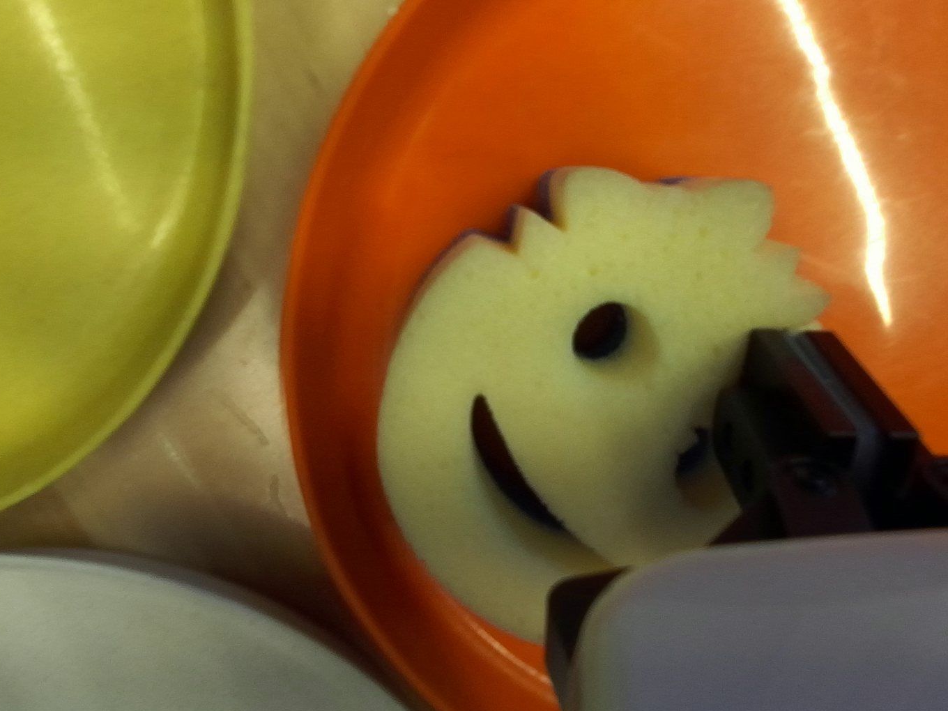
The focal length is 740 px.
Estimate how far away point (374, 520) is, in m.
0.192
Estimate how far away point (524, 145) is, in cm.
17.4
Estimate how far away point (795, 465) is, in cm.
11.5
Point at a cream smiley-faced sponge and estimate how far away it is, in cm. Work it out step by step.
Pixel: (645, 418)
Edges: (485, 618), (670, 181)
Size in pixels = sqrt((670 - 485)^2 + (618 - 181)^2) = 475 px
Actual size: about 10.0 cm
Depth = focal length * actual size / size in pixels = 740 * 10.0 / 475 = 15.6 cm
